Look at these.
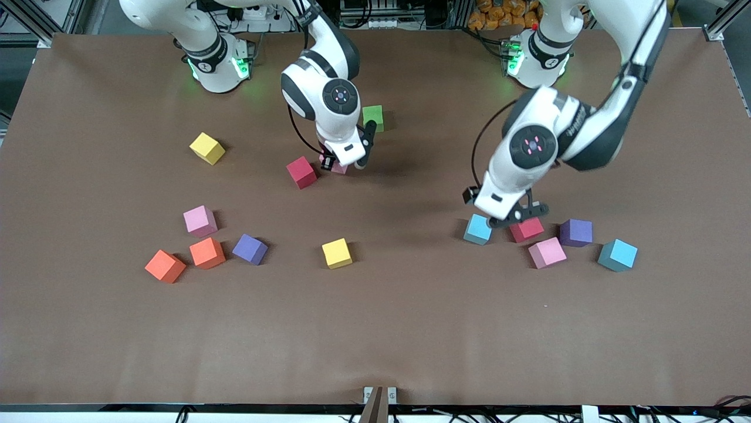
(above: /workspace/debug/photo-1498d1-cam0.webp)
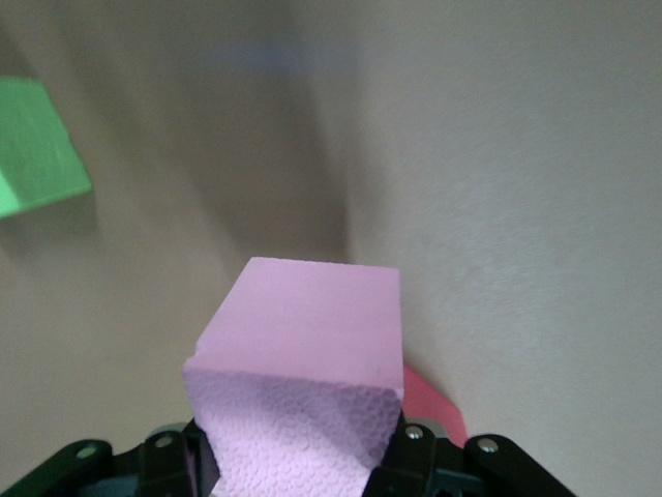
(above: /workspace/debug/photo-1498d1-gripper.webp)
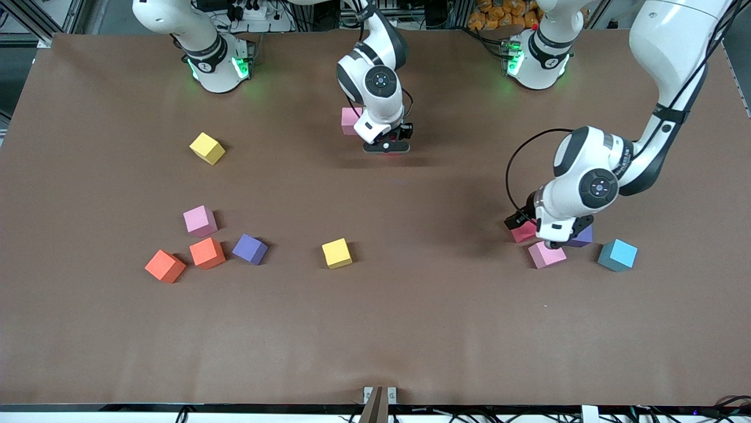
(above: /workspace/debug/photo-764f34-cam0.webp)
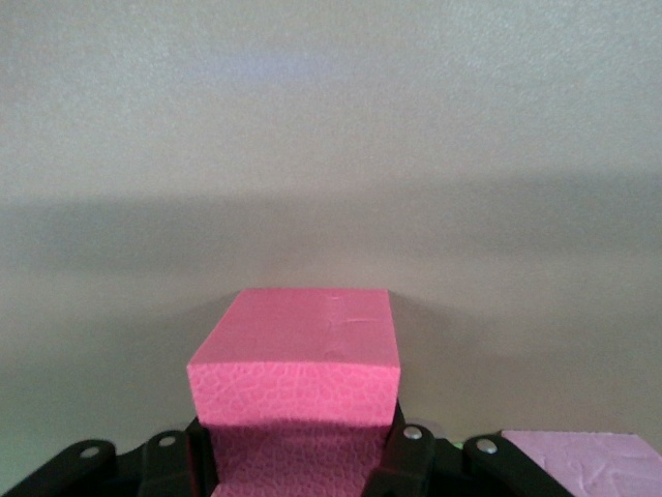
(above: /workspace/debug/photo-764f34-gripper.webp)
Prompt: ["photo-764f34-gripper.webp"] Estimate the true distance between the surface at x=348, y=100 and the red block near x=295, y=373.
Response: 9.8 centimeters.

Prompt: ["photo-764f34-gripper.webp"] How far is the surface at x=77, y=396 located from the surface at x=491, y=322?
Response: 19.9 centimeters.

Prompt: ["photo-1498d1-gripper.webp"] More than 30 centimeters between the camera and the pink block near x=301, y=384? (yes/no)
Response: No.

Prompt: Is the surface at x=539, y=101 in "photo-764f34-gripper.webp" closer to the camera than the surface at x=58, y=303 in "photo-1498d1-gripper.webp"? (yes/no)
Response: Yes.

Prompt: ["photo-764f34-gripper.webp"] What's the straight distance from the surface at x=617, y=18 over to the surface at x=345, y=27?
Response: 9.2 centimeters.

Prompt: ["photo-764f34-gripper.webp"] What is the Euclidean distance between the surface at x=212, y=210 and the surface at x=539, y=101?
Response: 13.0 centimeters.

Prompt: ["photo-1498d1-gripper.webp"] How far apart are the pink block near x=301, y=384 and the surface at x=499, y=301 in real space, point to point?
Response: 16.3 centimeters.

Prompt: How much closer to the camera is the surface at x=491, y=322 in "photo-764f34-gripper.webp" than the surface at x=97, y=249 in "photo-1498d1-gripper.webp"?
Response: 8.2 centimeters.

